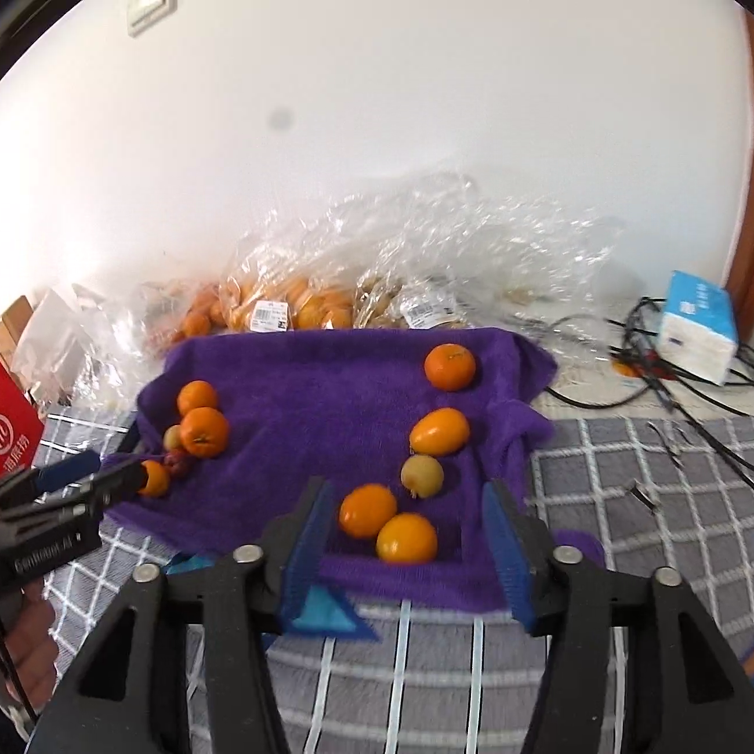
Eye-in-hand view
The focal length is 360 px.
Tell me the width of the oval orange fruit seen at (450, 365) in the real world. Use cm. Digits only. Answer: 4.2
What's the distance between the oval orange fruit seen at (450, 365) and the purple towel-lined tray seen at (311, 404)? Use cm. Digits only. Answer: 12.1
